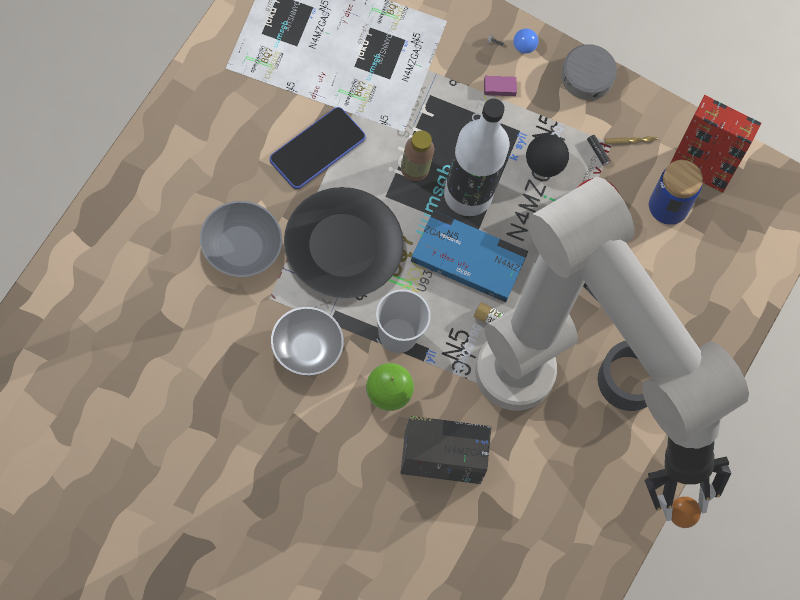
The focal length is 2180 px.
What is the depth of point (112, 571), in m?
3.099
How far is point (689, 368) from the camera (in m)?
2.712
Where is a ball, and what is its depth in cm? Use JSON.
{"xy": [685, 512], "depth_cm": 290.8}
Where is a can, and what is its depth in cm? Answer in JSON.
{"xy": [588, 72], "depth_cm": 341.8}
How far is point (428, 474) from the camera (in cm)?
317.7
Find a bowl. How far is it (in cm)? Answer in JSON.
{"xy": [307, 341], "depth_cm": 324.7}
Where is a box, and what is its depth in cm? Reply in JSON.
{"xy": [469, 256], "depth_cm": 330.2}
